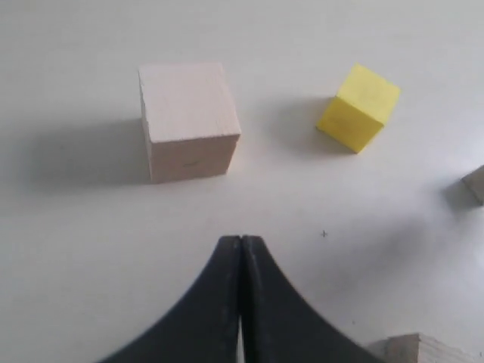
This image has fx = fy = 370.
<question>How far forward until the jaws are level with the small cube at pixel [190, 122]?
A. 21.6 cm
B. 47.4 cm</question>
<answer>A. 21.6 cm</answer>
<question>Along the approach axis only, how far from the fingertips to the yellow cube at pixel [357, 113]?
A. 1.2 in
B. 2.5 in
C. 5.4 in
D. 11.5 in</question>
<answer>D. 11.5 in</answer>
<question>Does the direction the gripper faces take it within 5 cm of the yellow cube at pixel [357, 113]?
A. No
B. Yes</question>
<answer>A. No</answer>
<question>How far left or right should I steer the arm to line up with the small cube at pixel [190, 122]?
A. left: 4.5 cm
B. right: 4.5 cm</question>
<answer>A. left: 4.5 cm</answer>
